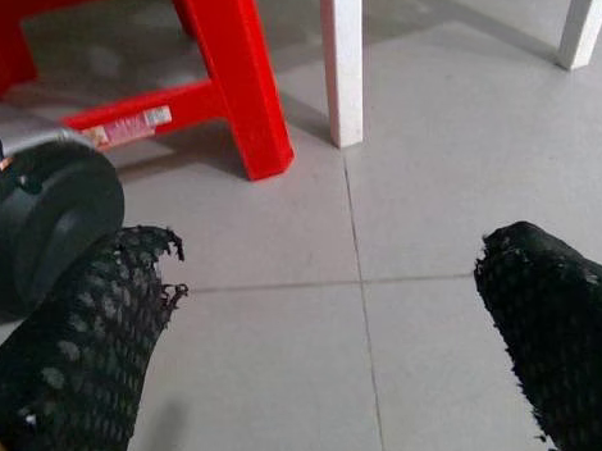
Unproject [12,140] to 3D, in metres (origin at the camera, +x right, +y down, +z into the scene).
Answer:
(-0.123, -0.036, 0.215)

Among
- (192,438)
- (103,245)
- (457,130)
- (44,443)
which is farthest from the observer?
(457,130)

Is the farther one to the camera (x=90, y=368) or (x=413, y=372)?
(x=413, y=372)

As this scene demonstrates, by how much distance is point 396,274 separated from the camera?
0.525 metres

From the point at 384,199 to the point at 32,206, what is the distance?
430mm

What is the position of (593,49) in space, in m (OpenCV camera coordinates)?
(0.403, -0.243, 0.732)

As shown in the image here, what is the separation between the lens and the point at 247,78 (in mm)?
527

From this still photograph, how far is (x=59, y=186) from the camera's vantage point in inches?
8.81

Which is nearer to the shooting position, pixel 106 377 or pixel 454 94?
pixel 106 377

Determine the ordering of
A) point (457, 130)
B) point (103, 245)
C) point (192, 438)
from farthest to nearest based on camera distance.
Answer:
point (457, 130), point (192, 438), point (103, 245)

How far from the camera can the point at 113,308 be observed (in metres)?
0.074

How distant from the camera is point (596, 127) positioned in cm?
63.2

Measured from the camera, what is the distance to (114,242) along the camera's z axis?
0.083m

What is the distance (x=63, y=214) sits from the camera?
23.1 centimetres

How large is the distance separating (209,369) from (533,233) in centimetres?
42.2

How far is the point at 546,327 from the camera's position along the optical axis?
80mm

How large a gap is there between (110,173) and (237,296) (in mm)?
282

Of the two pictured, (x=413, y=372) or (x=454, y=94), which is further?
(x=454, y=94)

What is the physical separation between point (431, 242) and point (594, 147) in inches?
9.37

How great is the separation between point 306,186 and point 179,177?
157mm

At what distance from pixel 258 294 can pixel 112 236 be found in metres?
0.444

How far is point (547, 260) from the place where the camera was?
84 mm

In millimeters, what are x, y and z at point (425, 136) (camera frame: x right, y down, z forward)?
(151, -110, 645)
